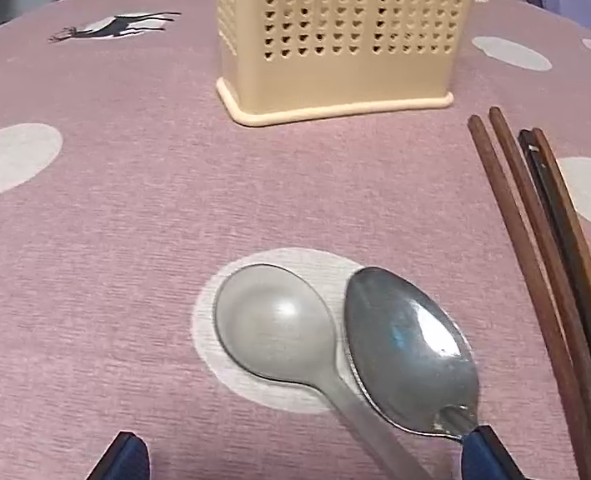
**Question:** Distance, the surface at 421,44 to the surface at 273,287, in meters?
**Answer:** 0.17 m.

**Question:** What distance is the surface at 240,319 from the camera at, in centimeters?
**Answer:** 16 cm.

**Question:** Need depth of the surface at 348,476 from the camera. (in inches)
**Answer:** 5 in.

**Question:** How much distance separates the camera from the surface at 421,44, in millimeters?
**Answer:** 255 mm.

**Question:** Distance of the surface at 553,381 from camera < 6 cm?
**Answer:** No.

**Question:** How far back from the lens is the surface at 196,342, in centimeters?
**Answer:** 16 cm.

